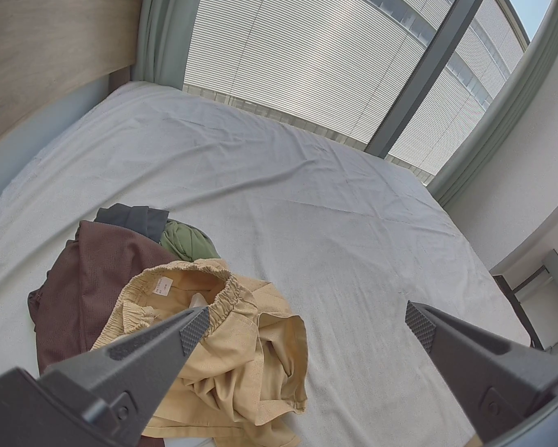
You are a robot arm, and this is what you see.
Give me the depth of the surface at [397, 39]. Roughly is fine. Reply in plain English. Roughly 34 inches.
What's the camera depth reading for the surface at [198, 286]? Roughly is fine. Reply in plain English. Estimated at 13 inches.
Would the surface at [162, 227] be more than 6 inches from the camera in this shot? Yep.
